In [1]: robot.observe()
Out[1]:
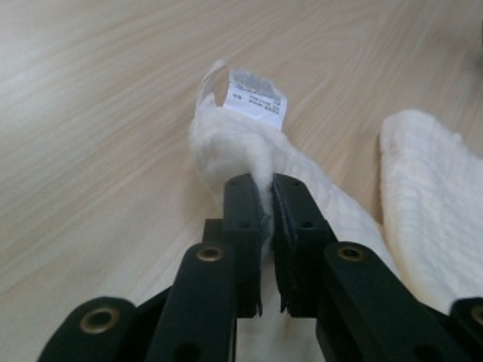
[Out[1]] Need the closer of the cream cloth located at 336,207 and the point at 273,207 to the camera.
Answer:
the point at 273,207
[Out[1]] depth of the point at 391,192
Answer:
6.9 inches
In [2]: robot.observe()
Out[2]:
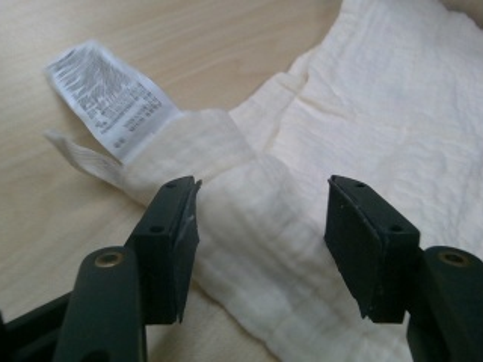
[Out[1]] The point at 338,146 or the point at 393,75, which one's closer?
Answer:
the point at 338,146
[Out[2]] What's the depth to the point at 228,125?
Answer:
5.2 inches
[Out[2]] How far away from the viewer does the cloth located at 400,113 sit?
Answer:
7.8 inches
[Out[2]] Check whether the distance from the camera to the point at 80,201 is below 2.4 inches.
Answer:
no
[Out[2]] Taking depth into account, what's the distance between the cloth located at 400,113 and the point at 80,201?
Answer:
7.1 inches
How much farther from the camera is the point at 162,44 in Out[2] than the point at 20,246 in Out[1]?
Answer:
2.2 inches
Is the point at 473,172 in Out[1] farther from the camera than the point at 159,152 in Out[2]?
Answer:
yes
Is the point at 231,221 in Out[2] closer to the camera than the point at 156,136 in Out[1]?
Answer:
yes
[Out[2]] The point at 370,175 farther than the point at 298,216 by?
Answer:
1.9 inches
